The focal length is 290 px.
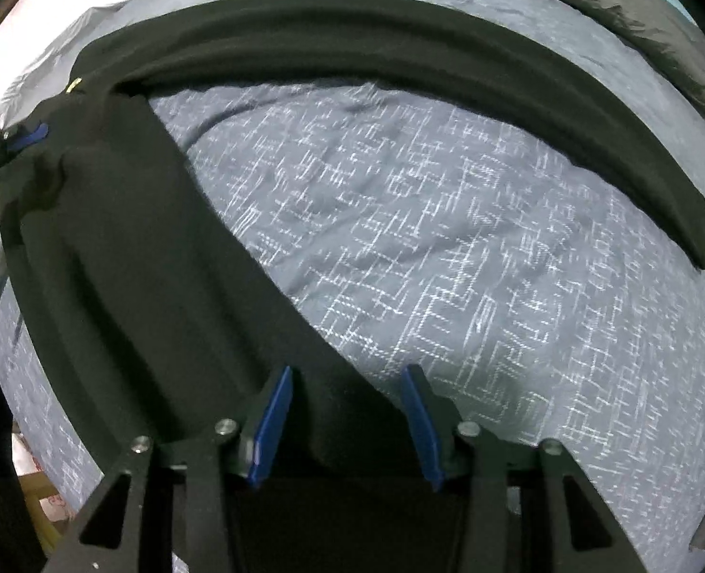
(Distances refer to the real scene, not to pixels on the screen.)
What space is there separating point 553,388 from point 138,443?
18.5cm

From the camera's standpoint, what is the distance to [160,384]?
12.0 cm

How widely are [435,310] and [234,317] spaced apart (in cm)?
10.0

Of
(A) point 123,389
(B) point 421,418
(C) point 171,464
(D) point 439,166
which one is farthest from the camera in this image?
(D) point 439,166

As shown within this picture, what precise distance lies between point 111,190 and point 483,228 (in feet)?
0.84

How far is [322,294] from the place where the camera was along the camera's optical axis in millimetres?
145

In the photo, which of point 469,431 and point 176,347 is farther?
point 176,347

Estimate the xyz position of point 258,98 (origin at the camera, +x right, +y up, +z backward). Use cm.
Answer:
(-7.2, 14.7, -18.6)

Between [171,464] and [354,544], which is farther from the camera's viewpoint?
[354,544]

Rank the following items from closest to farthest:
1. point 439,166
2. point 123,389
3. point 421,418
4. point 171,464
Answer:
point 171,464 → point 421,418 → point 123,389 → point 439,166

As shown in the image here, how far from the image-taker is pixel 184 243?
5.78 inches

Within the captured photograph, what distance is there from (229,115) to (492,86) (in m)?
0.20

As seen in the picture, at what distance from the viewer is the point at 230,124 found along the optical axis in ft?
0.60

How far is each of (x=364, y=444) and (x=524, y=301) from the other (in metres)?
0.11

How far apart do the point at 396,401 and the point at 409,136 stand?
0.512 feet

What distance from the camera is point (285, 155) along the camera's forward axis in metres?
0.17

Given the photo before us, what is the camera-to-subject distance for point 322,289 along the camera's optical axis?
14.7 centimetres

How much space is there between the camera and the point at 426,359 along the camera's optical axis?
13.5 cm

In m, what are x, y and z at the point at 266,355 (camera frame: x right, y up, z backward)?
(-0.039, -0.031, -0.127)

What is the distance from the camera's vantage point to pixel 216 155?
178 millimetres

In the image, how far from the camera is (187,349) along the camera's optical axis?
0.418ft

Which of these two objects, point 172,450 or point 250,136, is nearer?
point 172,450

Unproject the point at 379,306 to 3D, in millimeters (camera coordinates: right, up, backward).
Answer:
(14, -10, -145)
